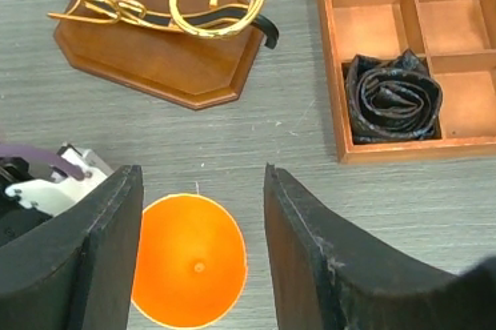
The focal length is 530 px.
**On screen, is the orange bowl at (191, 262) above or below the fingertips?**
below

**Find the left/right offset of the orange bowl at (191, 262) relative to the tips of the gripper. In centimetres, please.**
left: 1.2 centimeters

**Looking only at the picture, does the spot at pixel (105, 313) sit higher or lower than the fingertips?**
lower

